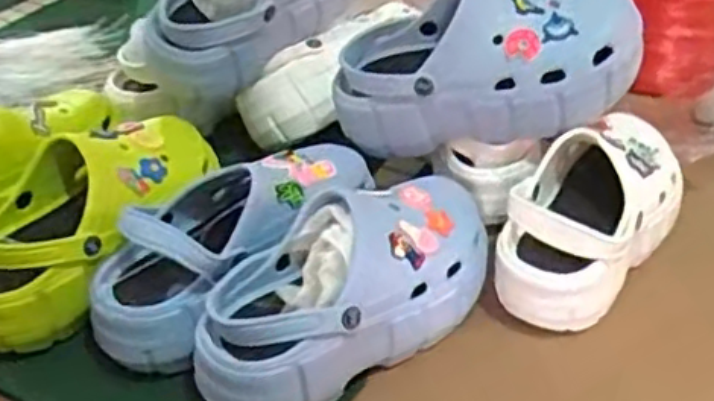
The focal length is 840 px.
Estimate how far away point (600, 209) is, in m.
0.661
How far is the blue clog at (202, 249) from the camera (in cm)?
64.1
